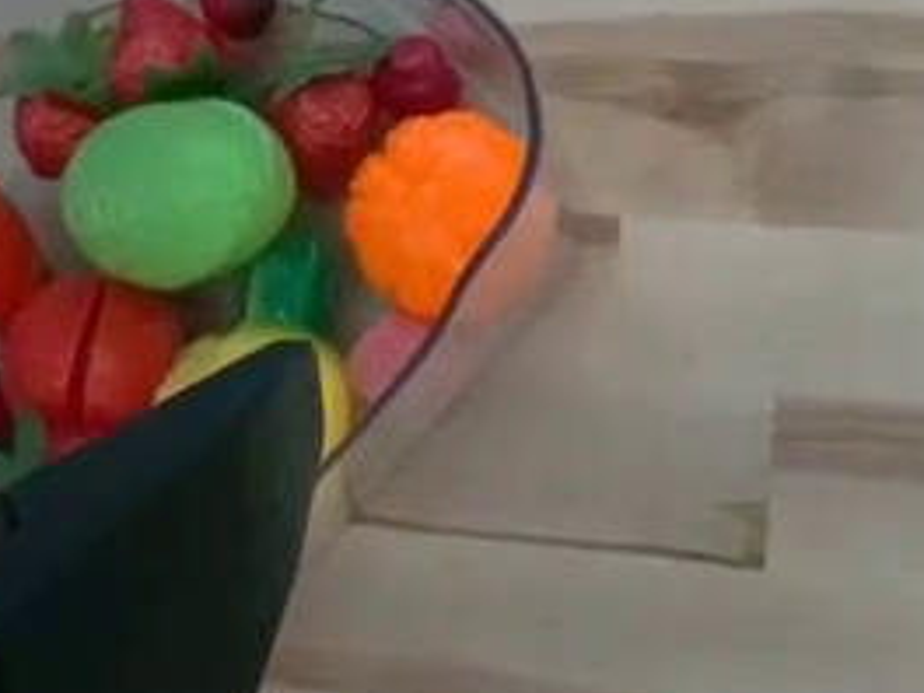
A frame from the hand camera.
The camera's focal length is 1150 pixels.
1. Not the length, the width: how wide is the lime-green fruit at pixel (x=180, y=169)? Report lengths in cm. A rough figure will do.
6 centimetres
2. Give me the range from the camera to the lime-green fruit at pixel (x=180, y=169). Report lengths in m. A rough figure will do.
0.27 metres
